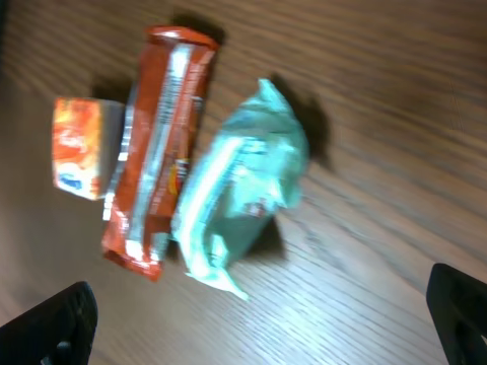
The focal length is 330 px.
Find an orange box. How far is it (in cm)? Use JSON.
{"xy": [86, 123], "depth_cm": 23.5}
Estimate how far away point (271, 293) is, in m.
0.209
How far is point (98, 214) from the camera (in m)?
0.284
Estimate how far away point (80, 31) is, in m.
0.277
